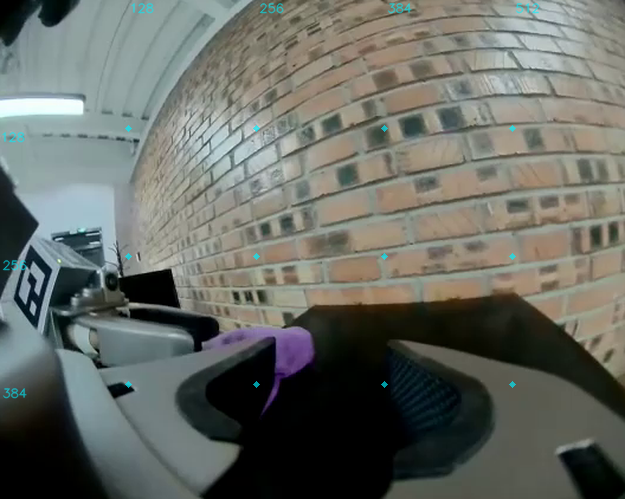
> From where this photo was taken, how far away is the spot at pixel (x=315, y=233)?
38.4 centimetres
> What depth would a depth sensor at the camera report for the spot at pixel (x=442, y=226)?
25.3 centimetres
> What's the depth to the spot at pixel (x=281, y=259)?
44.4 centimetres
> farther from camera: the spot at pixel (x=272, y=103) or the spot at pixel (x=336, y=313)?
The spot at pixel (x=272, y=103)
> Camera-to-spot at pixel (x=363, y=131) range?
29.9 centimetres
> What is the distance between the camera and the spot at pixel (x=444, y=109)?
21.6 centimetres
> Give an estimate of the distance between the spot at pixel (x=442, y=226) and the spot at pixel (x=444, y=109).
21.4 centimetres
